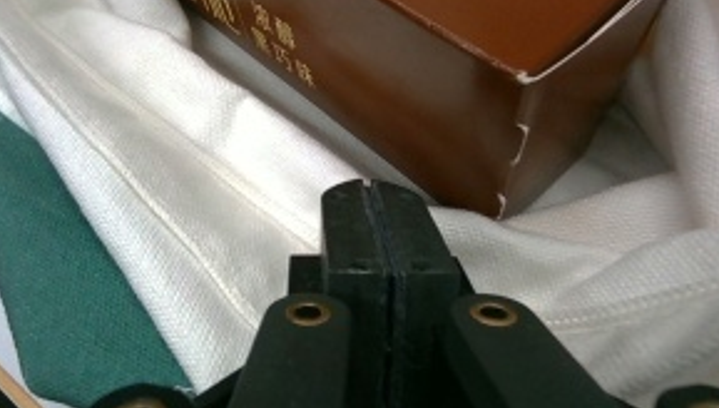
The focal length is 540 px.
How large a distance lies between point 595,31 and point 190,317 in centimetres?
8.1

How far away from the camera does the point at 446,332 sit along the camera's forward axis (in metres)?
0.07

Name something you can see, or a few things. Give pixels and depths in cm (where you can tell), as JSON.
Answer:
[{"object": "bag", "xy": [43, 255]}, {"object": "white cloth", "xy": [167, 155], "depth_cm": 11.7}]

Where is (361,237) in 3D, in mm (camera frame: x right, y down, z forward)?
(0, 5, 84)

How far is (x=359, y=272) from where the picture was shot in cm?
7.5

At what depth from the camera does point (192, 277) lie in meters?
0.10

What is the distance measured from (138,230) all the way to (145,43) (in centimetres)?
7.4

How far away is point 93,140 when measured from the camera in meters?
0.10

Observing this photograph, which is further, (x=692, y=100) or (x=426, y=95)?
(x=692, y=100)

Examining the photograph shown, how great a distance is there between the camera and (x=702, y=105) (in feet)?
0.42

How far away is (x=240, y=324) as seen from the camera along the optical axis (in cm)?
9.2

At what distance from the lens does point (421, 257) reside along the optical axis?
0.08m

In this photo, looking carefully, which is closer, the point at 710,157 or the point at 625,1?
the point at 625,1

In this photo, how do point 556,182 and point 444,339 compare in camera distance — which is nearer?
point 444,339

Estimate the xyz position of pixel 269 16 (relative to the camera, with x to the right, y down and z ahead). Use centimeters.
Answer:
(-2.2, -4.7, 13.3)

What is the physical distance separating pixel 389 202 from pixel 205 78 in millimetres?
68

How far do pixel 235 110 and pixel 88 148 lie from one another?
3.6 cm

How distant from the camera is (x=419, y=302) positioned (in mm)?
76
